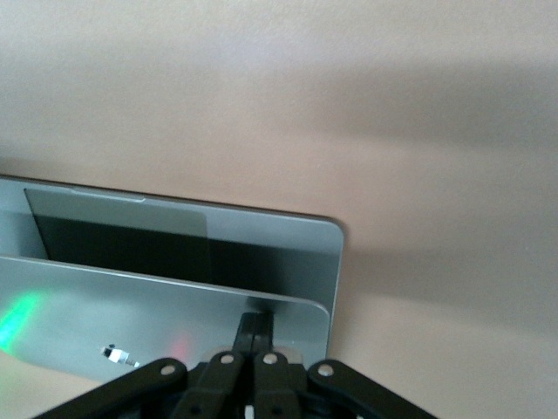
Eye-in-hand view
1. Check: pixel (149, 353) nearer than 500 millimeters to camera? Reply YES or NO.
YES.
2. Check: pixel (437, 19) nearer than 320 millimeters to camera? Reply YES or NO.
YES.
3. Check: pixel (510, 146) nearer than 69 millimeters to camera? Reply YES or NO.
NO.
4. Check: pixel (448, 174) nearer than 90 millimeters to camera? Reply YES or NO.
NO.
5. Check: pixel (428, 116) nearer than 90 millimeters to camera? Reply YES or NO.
NO.
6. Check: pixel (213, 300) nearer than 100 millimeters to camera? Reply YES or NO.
NO.
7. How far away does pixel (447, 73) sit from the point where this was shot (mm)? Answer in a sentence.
From the lens, pixel (447, 73) is about 150 millimeters away.
